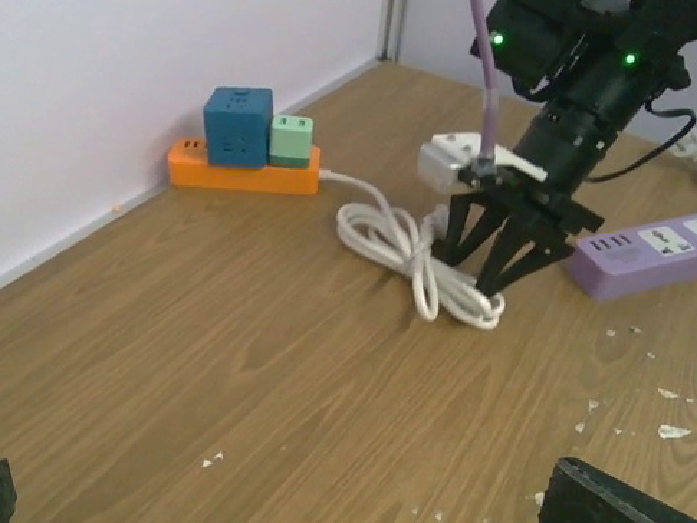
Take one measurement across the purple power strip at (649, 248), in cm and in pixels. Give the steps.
Physical size ≈ 5.6 cm
Edges: (645, 226), (658, 286)
Apparent size = √((658 - 645)² + (286 - 226)²) = 61 px
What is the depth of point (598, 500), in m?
0.077
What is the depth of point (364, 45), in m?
0.828
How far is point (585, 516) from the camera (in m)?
0.081
